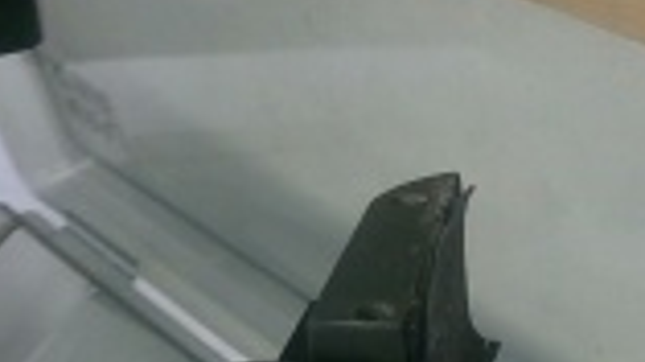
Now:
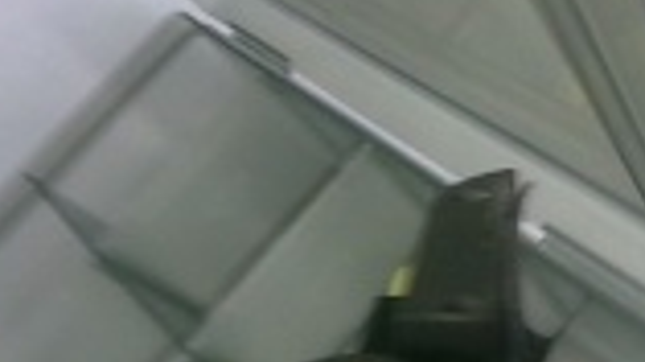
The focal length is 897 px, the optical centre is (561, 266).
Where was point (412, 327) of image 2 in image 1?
on the gripper
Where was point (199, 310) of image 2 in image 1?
out of view
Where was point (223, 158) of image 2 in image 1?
out of view
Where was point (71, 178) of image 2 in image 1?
out of view
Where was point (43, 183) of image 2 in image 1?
out of view
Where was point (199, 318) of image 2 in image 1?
out of view
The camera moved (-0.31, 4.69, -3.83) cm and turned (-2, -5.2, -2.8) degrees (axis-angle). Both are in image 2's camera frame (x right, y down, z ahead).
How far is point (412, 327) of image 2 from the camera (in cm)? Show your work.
Same point in image 1: it moves with the camera, so can't triangulate
Depth ≈ 8.0 cm
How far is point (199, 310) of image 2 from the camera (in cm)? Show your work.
Same point in image 1: out of view, so can't triangulate
Depth ≈ 25.9 cm
